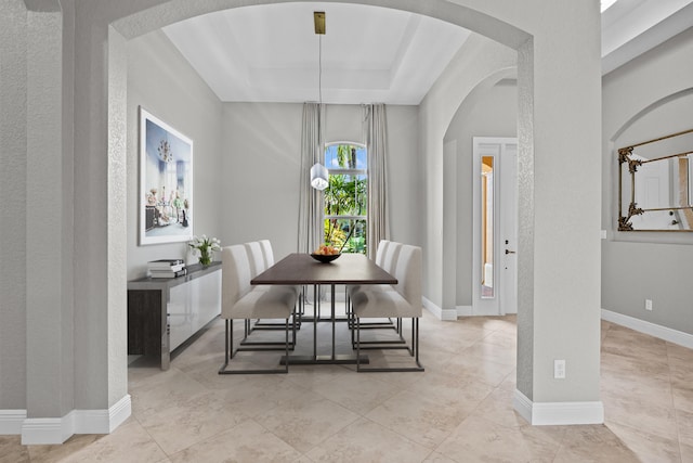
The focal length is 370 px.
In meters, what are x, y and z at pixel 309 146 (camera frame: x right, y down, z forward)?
(-0.55, -1.24, 5.38)

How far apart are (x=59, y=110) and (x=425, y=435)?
2.55 m

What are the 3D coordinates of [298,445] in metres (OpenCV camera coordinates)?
(-0.24, 1.08, 1.85)

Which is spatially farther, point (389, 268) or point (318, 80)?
point (318, 80)

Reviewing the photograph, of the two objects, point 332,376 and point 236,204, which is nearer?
point 332,376

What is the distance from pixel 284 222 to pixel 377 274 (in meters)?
2.89

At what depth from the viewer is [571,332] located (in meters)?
2.10

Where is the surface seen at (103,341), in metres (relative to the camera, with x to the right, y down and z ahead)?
(-1.31, 0.59, 1.97)

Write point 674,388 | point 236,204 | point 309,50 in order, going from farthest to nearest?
point 236,204
point 309,50
point 674,388

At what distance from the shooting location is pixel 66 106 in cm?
191

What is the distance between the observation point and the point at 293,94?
506cm

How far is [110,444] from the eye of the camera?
1865 mm

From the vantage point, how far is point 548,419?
2.06 metres

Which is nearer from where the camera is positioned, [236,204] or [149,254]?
[149,254]

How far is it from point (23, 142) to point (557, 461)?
319 cm

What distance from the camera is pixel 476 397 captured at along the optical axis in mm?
2393

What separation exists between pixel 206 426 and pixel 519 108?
8.60 feet

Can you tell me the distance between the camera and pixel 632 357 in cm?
314

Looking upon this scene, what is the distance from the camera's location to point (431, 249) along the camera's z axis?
4805 millimetres

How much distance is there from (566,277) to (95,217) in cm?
264

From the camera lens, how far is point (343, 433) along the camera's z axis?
1.96m

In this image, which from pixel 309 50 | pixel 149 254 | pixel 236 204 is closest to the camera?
pixel 149 254

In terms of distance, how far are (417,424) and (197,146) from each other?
12.6ft
